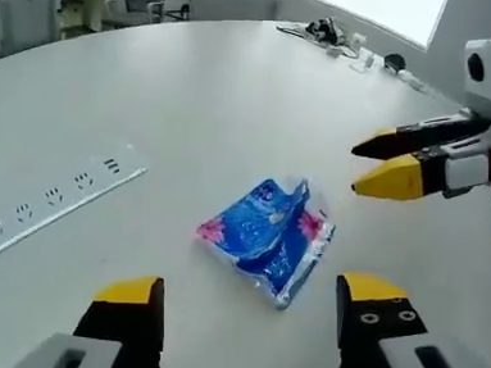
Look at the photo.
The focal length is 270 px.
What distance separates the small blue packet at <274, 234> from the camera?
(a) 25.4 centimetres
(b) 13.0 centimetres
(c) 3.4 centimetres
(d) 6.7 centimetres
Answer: a
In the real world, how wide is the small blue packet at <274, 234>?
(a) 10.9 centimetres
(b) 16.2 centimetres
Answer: a
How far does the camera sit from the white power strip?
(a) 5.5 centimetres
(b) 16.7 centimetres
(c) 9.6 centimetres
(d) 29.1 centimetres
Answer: d
